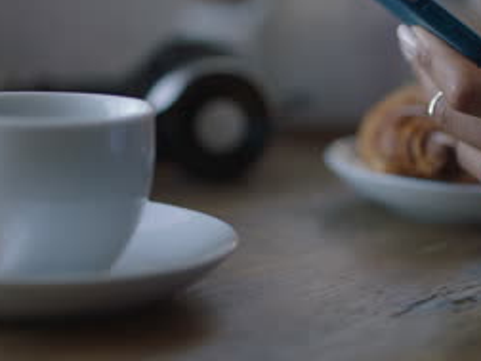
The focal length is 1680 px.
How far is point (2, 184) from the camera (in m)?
0.698
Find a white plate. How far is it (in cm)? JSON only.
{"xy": [420, 193], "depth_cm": 91.0}
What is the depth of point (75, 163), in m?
0.700
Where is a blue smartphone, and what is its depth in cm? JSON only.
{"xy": [417, 6], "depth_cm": 75.1}
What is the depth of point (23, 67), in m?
1.081
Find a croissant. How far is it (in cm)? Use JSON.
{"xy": [407, 140], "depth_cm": 94.9}
